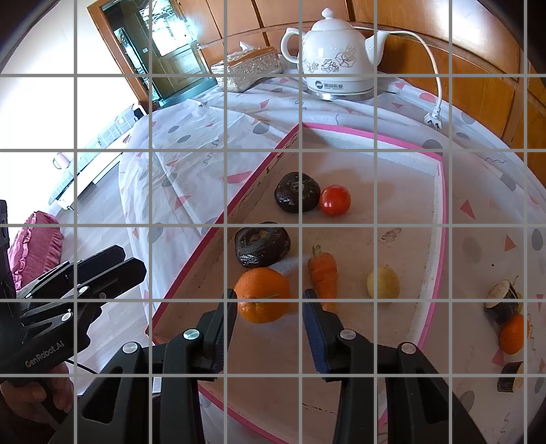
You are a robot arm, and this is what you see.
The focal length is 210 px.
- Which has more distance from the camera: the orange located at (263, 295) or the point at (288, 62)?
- The point at (288, 62).
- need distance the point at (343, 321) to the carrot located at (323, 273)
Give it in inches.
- Around 1.6 in.
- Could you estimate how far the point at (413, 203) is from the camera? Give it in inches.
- Around 6.9 in.
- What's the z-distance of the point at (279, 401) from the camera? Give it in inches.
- Around 4.8 in.
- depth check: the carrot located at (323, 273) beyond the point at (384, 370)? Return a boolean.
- True
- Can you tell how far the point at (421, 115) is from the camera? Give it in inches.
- Around 9.9 in.
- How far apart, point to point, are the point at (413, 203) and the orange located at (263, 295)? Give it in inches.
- Around 6.9 in.
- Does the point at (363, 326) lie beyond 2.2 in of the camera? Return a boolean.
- True
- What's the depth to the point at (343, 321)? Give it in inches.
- Around 5.7 in.
